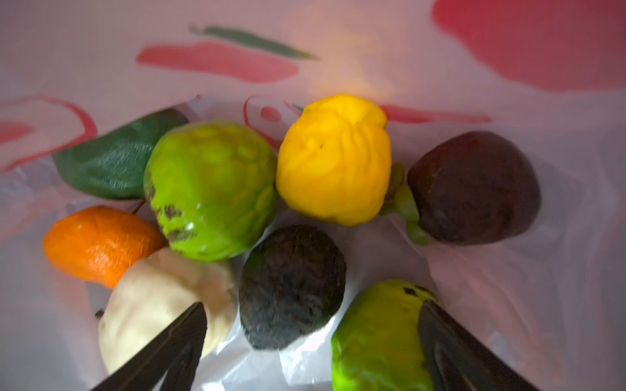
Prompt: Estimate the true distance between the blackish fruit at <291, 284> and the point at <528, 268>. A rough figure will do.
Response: 154 mm.

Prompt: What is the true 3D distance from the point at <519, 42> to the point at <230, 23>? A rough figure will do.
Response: 225 mm.

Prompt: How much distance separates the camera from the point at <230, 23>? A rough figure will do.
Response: 192 mm.

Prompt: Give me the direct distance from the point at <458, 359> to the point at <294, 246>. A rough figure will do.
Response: 77 mm.

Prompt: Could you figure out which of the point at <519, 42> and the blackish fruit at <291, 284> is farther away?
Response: The point at <519, 42>.

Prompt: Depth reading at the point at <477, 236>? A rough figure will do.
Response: 116 mm.

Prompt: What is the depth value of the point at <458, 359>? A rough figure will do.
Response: 70 mm.

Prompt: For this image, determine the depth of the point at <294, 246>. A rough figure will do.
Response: 119 mm.

